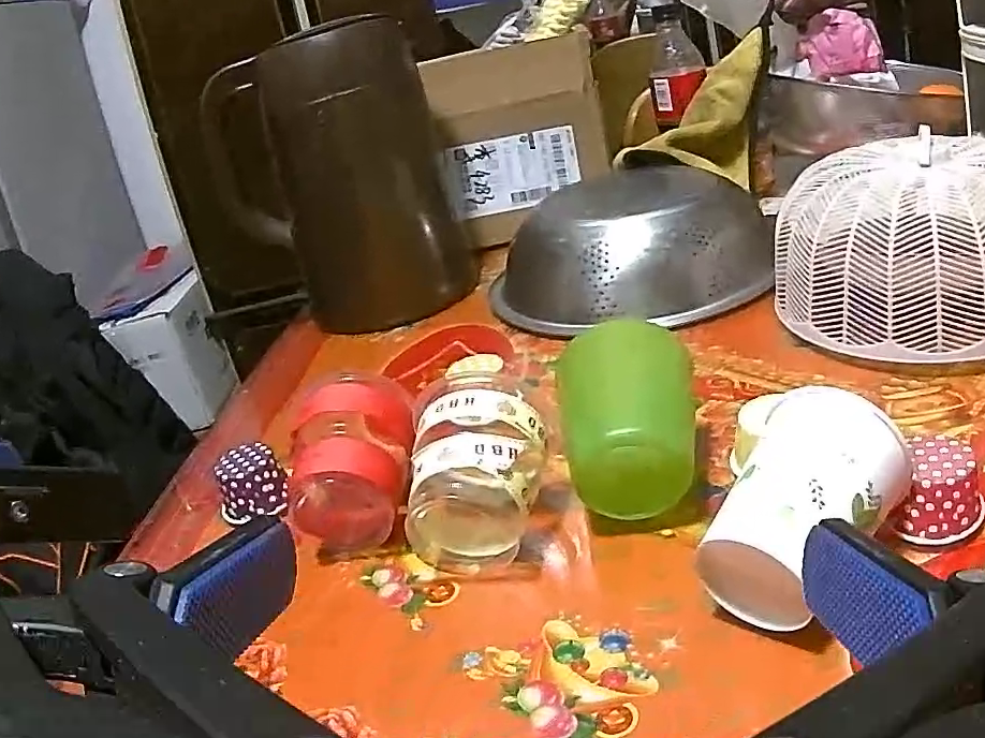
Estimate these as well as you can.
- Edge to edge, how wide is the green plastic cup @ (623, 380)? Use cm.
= 6.3
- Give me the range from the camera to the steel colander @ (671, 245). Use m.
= 0.588
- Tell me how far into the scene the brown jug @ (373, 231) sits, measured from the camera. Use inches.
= 25.9
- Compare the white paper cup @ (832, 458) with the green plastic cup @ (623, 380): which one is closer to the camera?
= white paper cup
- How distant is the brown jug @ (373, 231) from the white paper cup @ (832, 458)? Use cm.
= 46.8
